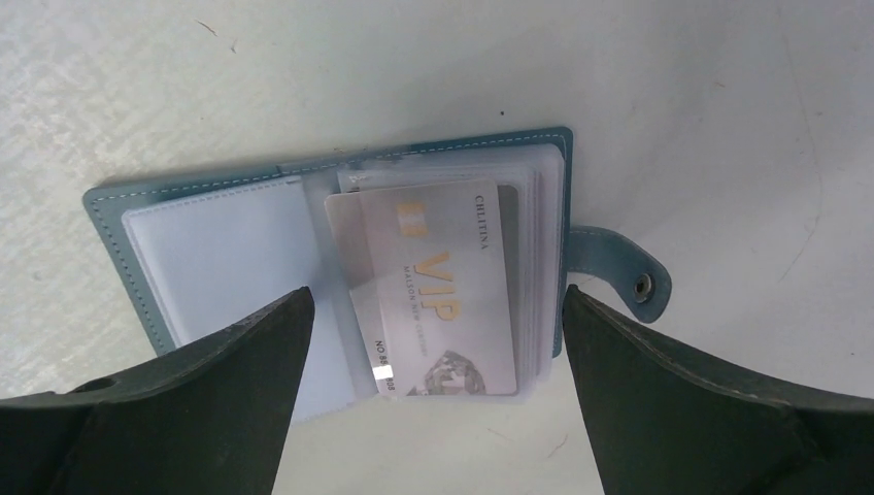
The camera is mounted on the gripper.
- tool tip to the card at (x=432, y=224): 2.7 centimetres.
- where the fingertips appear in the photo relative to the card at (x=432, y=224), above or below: Below.
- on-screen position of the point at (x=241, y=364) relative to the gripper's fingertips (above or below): Below.
